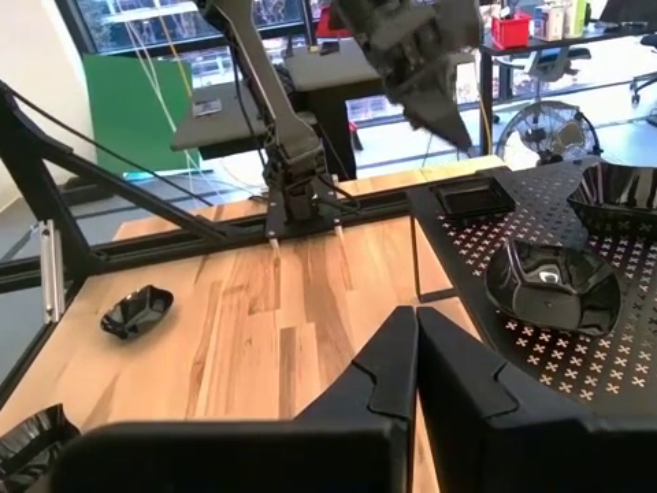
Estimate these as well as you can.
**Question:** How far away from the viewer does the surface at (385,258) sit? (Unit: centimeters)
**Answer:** 65.3 cm.

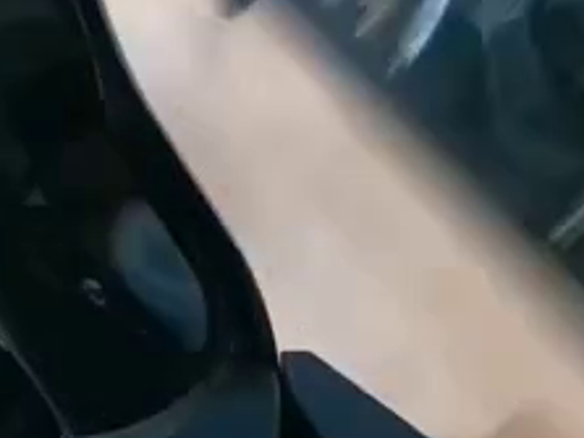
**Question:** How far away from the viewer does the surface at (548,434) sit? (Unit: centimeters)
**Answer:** 33.4 cm.

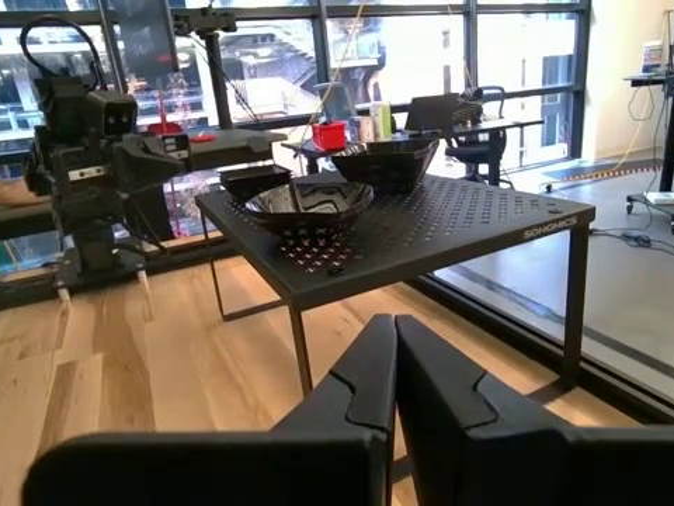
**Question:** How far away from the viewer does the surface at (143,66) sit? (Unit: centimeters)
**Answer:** 134.5 cm.

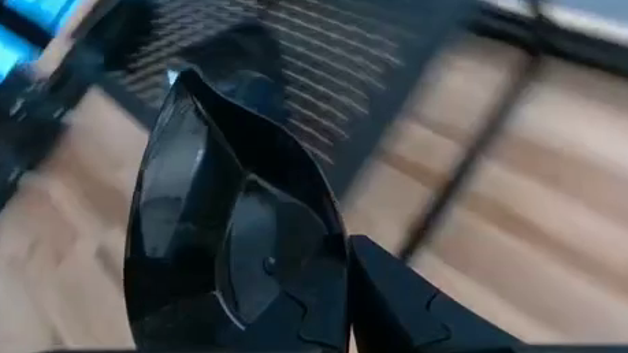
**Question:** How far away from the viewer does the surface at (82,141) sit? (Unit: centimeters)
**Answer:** 60.1 cm.

